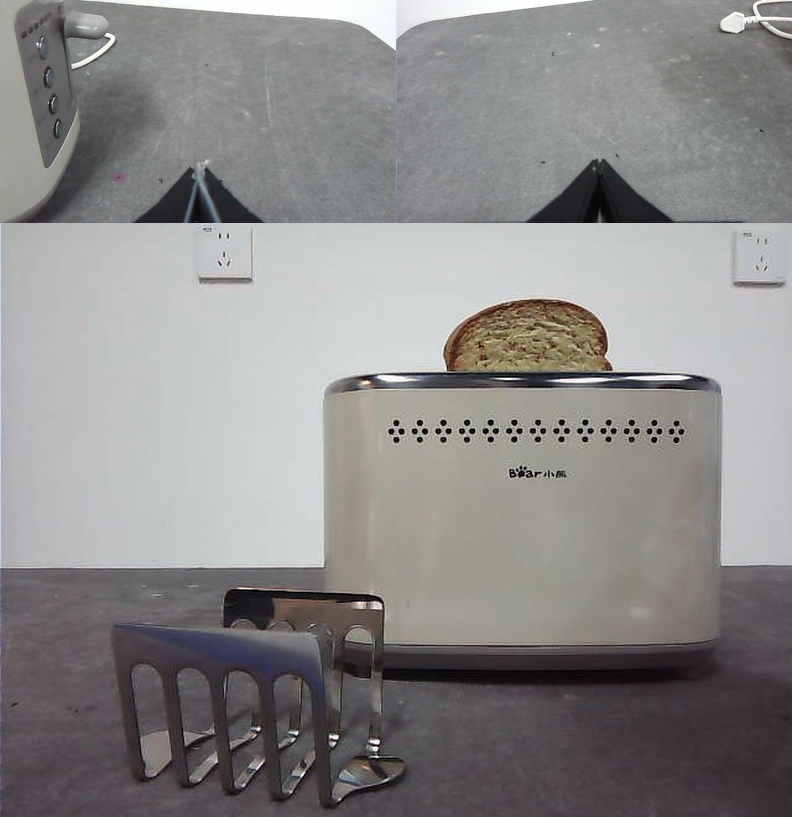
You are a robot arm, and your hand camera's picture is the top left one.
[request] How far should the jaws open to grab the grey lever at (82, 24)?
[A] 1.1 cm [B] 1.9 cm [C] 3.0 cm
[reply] C
